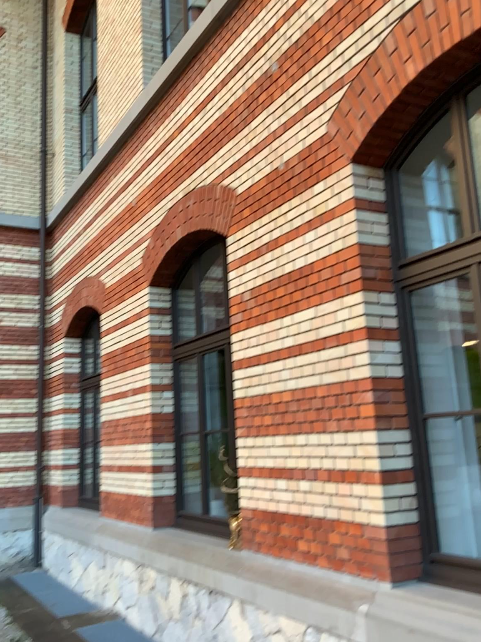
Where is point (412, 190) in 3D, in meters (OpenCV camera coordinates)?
(1.09, -0.82, 4.17)

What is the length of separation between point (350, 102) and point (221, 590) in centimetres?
333

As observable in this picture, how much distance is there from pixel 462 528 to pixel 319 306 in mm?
1556

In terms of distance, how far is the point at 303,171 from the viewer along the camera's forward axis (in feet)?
14.4

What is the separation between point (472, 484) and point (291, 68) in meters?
2.94

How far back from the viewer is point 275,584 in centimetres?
418

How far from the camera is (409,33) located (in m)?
3.51

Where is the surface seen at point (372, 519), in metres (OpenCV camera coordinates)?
(0.71, 1.06, 3.62)

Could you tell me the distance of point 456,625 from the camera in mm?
2999

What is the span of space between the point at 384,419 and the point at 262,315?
129 cm

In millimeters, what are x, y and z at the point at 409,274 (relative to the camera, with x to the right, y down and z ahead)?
(982, -268, 3852)

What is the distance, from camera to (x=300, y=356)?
4226 millimetres

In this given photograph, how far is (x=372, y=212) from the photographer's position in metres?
3.88

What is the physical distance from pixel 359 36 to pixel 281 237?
135 centimetres

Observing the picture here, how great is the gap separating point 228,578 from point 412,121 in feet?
10.4

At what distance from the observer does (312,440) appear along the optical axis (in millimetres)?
4068

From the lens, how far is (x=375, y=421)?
368 cm

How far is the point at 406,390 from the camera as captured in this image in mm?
3870
